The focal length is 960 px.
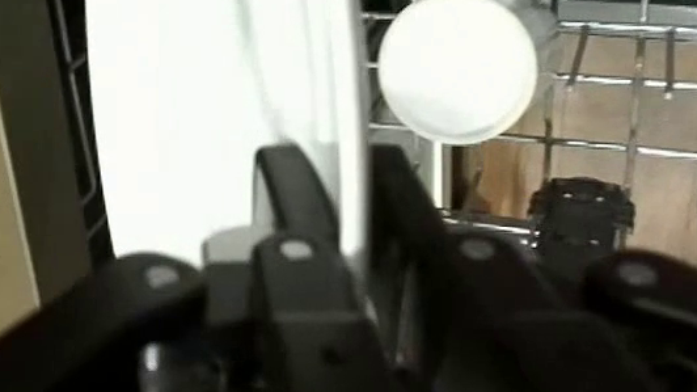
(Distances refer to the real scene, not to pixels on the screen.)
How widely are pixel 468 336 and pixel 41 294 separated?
287mm

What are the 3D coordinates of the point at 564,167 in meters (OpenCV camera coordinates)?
(0.139, -0.021, 0.676)

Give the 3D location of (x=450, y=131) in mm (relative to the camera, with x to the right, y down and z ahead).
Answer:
(53, -35, 536)

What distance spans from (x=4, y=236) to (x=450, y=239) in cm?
26.8

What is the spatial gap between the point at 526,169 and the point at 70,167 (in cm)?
37.4

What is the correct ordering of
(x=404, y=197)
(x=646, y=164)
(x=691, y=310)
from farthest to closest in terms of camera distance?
(x=646, y=164), (x=404, y=197), (x=691, y=310)

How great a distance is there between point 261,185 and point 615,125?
53.0 cm

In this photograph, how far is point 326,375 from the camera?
0.098 m

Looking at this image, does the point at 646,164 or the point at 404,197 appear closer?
the point at 404,197

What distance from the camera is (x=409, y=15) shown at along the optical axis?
20.58 inches

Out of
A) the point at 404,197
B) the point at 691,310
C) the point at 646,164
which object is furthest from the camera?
the point at 646,164

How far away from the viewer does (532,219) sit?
0.633m

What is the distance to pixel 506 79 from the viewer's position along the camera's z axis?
0.522 metres

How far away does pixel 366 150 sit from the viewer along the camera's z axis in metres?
0.148

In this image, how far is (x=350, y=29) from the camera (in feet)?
0.469

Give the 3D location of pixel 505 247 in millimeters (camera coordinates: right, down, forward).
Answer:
(20, 7, 137)

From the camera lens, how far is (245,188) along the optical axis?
0.204m

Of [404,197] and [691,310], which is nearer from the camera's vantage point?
[691,310]

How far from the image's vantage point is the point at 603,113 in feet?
2.137

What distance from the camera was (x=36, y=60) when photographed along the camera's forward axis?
354mm

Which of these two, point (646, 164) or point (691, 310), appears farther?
point (646, 164)

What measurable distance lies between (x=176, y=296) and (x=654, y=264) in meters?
0.062

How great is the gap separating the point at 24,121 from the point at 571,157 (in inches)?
16.37
